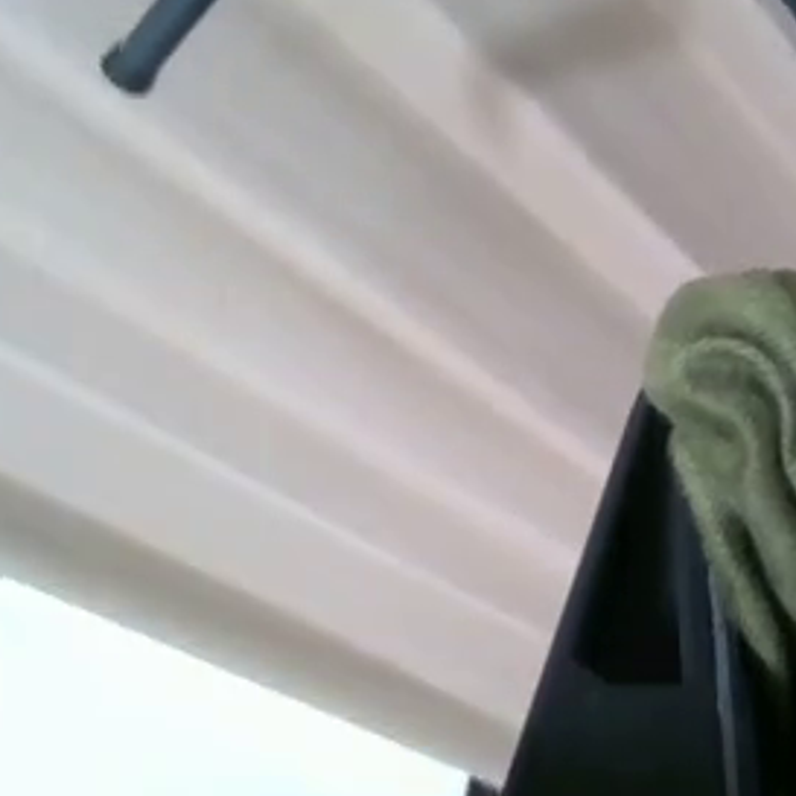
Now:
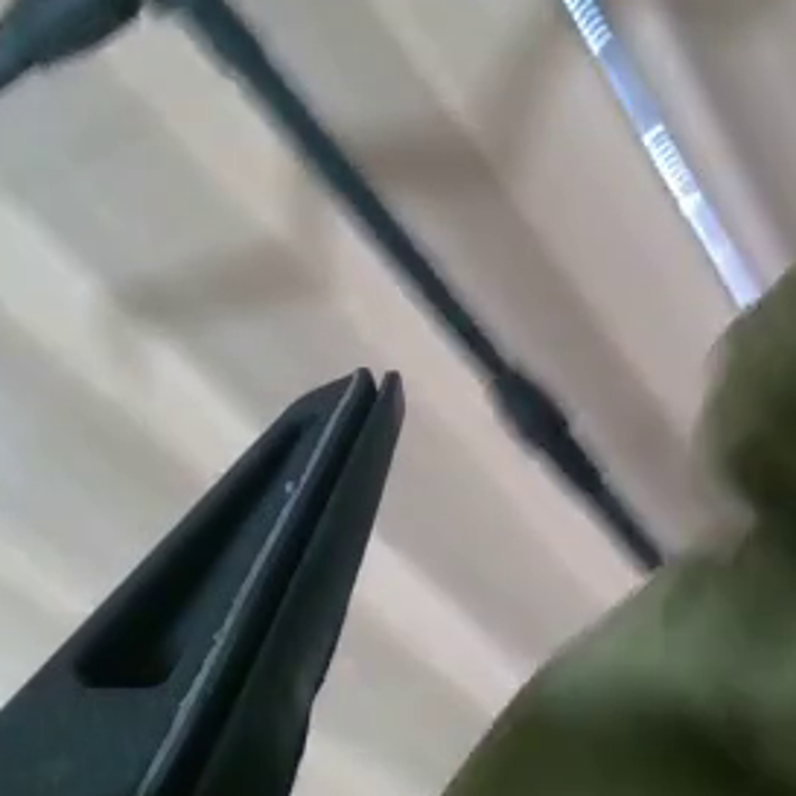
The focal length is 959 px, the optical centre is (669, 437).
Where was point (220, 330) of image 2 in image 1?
[575, 85]
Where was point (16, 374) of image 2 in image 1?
[393, 136]
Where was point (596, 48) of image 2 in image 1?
out of view
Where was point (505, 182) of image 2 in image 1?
out of view
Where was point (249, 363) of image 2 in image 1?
[603, 119]
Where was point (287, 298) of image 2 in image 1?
[640, 47]
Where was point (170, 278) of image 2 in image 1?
[529, 29]
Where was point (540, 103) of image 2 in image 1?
out of view
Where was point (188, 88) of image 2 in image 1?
out of view
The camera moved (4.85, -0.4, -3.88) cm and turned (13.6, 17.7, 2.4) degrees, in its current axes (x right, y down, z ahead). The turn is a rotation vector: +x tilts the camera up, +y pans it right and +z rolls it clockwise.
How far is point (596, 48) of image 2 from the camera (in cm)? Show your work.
In image 1: out of view, so can't triangulate
Estimated depth ≈ 66.7 cm
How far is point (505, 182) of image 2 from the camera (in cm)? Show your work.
In image 1: out of view, so can't triangulate
Estimated depth ≈ 74.1 cm
